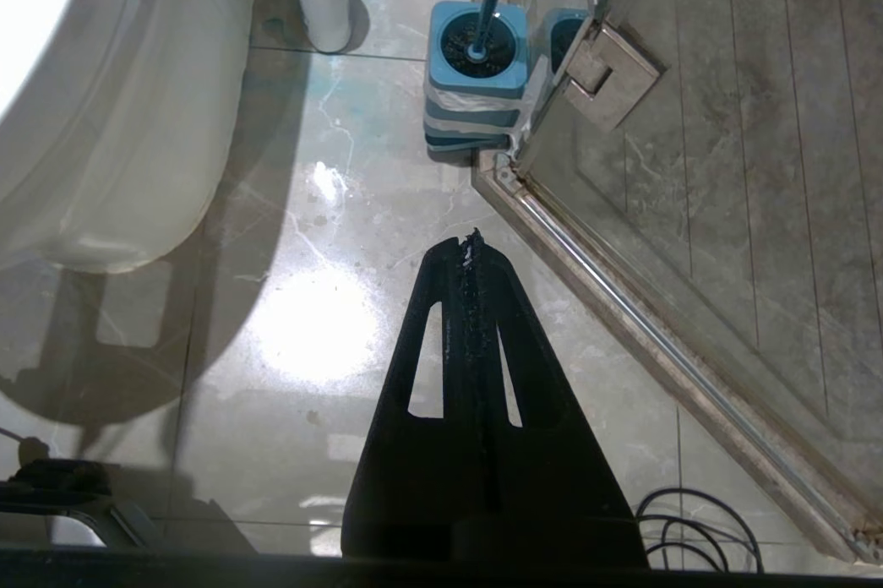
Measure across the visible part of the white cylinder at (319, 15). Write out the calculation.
True span: about 5.7 cm
Endpoints: (303, 17), (348, 12)
Apparent span = sqrt((348 - 303)^2 + (17 - 12)^2) = 45 px
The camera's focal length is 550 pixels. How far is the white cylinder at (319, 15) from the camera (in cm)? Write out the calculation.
Depth = focal length * true span / apparent span = 550 * 5.7 / 45 = 69.7 cm
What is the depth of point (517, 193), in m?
0.64
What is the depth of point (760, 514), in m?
0.61
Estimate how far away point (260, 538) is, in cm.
60.0
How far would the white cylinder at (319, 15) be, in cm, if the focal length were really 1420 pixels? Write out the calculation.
Depth = focal length * true span / apparent span = 1420 * 5.7 / 45 = 179.9 cm
